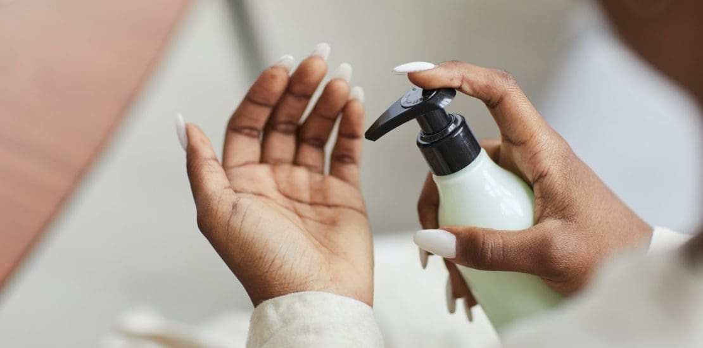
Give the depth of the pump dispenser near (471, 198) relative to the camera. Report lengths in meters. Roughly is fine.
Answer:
It's roughly 0.56 m from the lens.
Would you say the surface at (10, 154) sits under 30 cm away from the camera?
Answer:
no
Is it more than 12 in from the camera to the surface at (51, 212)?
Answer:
yes
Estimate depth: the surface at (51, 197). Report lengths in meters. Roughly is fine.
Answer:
0.62 m.
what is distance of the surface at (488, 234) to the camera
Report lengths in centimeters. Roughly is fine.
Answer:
55 cm from the camera.
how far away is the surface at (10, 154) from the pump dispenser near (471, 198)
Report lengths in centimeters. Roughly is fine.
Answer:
Estimated: 31 cm.
